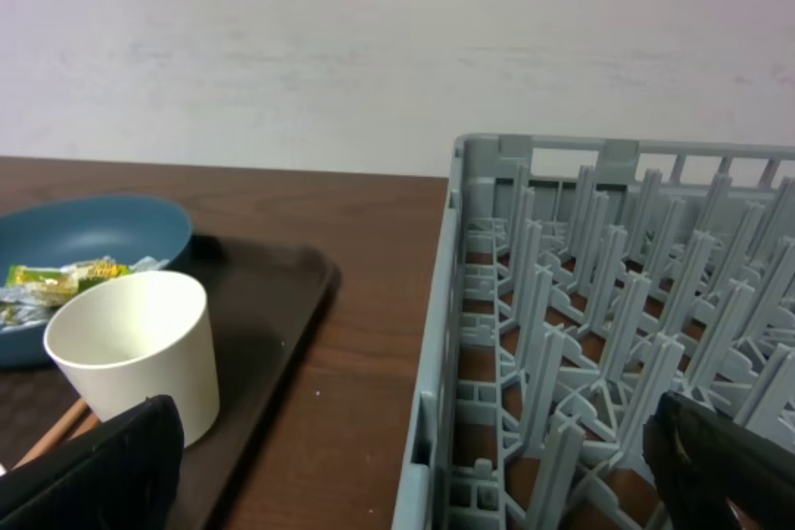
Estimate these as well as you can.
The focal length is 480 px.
<question>how far do I still have to push forward to be even with the bowl at pixel x=124, y=227
Answer in centimetres.</question>
<answer>The bowl at pixel x=124, y=227: 34 centimetres.</answer>
<question>Please report the left/right offset of the bowl at pixel x=124, y=227 from the gripper. Answer in centimetres.</question>
<answer>I'd say 26 centimetres left.</answer>
<question>How far away along the pointing direction is the white cup at pixel x=127, y=336 from the gripper fingertips? Answer in centimetres.</question>
<answer>Roughly 16 centimetres.</answer>
<question>Please report the left/right offset of the white cup at pixel x=127, y=336 from the gripper. Answer in centimetres.</question>
<answer>I'd say 16 centimetres left.</answer>
